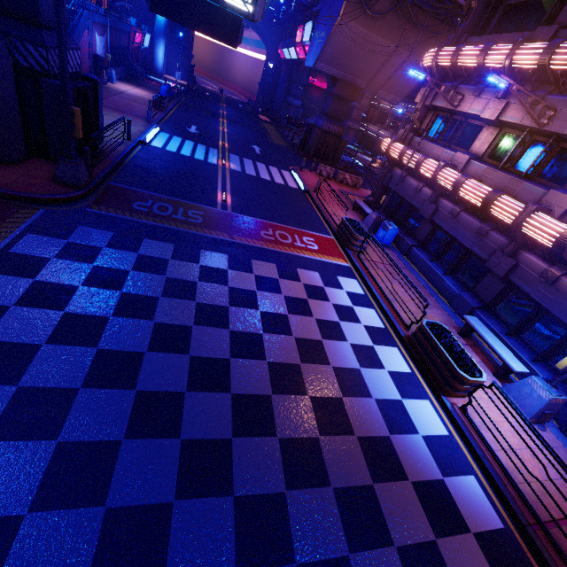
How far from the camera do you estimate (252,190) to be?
16.7 meters

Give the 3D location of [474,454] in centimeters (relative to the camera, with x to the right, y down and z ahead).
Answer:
(456, 409, 677)

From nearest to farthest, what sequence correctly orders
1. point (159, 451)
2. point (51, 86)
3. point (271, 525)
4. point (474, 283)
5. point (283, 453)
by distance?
1. point (271, 525)
2. point (159, 451)
3. point (283, 453)
4. point (51, 86)
5. point (474, 283)

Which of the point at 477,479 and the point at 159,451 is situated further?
the point at 477,479

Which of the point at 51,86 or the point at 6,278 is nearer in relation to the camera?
the point at 6,278

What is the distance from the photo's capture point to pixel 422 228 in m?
15.6

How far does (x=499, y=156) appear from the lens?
12.5m

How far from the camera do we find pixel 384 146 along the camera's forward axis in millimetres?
18109

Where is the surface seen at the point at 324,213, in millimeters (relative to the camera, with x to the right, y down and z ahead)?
(2491, -4258, 17141)

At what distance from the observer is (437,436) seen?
6.94 m

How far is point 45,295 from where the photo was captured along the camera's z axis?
6.39 m

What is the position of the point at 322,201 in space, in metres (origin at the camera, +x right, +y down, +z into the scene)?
(2.57, -5.46, 18.89)

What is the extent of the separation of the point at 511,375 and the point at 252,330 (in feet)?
30.3

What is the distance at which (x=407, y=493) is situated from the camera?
557cm

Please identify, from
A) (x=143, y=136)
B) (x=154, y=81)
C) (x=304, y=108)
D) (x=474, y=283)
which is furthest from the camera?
(x=304, y=108)

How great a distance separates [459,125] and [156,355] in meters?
17.0

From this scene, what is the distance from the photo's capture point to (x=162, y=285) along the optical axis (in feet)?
25.8

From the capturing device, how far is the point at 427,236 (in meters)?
15.3

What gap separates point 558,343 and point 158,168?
18000mm

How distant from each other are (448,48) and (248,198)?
12.5 m

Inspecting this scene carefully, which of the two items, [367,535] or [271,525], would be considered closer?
[271,525]

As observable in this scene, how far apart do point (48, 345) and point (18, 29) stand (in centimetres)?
1091

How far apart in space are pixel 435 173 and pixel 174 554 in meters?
15.9
